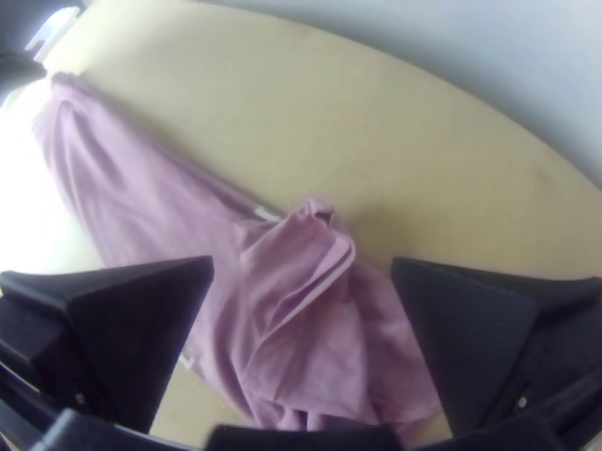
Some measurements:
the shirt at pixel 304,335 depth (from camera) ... 19.4 centimeters
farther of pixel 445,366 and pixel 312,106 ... pixel 312,106
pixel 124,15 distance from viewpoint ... 32.9 centimeters
